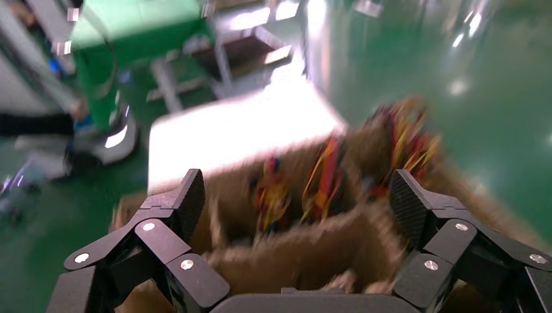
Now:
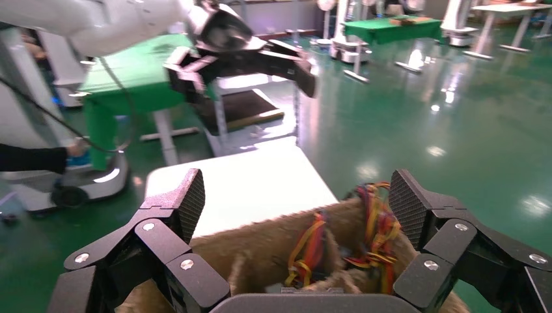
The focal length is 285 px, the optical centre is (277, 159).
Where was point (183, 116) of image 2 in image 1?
[188, 69]
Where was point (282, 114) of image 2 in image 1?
[289, 54]
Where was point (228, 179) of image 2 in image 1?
[234, 125]
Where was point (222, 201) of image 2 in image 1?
[230, 148]
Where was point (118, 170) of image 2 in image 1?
[126, 131]
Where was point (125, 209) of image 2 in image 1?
[138, 169]
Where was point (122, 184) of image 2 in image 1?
[132, 146]
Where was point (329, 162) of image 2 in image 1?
[343, 106]
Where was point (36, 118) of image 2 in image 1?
[32, 83]
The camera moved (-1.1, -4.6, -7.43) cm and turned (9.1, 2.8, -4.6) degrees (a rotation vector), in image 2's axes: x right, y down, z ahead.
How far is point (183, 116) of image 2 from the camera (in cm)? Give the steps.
In image 1: (188, 69)
Lens distortion: small
With the camera's turn undone = (188, 69) rotated by (-9.1, -2.8, 4.6) degrees = (182, 109)
Parallax in y = 109 - 116 = -7 px, too small to triangulate
Estimated depth ~ 294.9 cm
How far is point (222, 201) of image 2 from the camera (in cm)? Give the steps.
In image 1: (230, 148)
Lens distortion: small
With the camera's turn undone = (230, 148) rotated by (-9.1, -2.8, 4.6) degrees = (214, 189)
Parallax in y = 189 - 201 = -12 px
Pixels from centre = 189 - 159 = 30 px
Depth = (focal length * move down - pixels from centre * move ahead) / parallax = (285 * (-4.6) - 30 * (-7.43)) / (-12) = (-1311 - (-222.9)) / (-12) = -1088.1 / (-12) = 90.7 cm
